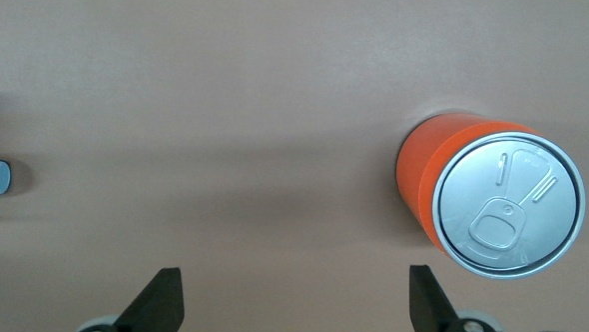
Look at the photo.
the can at (495, 194) left-right relation to gripper:
right
the can at (495, 194) distance to camera:
41.8 centimeters
